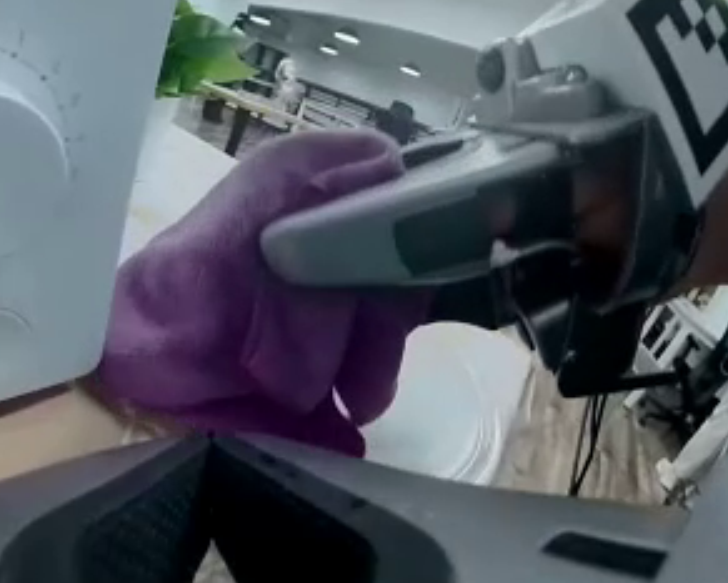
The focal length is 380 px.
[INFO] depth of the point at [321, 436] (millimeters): 166
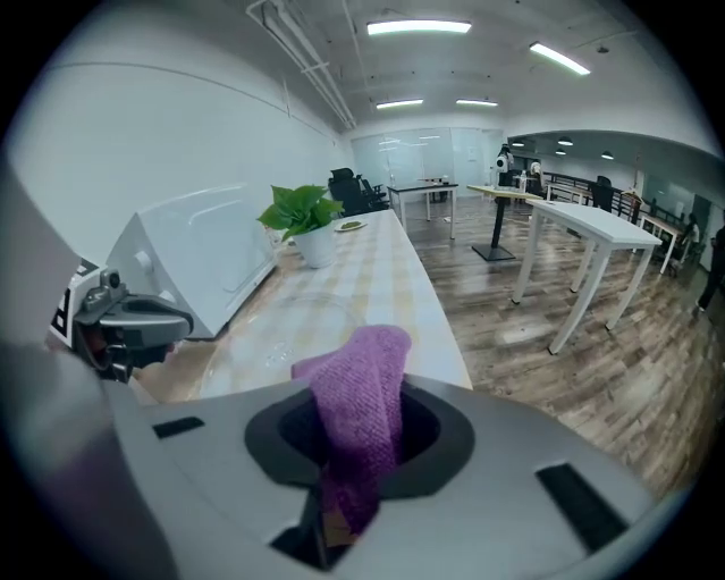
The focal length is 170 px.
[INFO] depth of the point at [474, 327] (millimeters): 1018
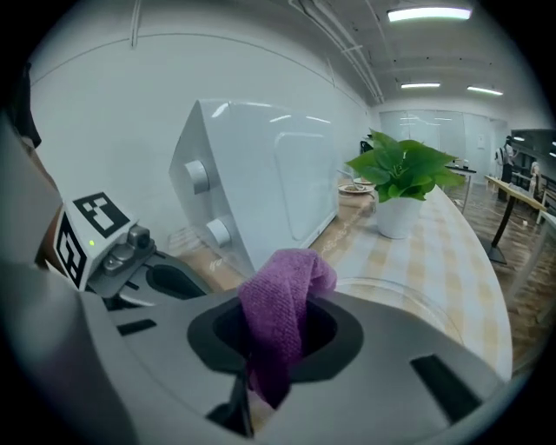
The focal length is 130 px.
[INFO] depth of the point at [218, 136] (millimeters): 99
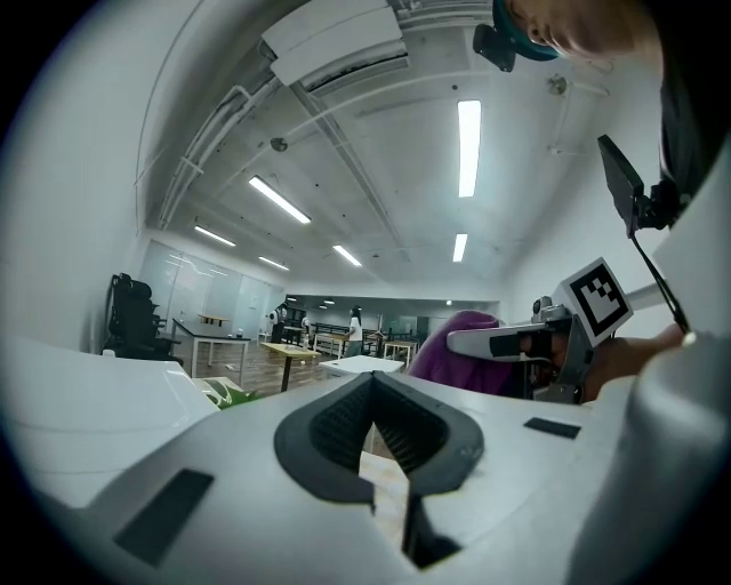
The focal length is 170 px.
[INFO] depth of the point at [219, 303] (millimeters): 4235
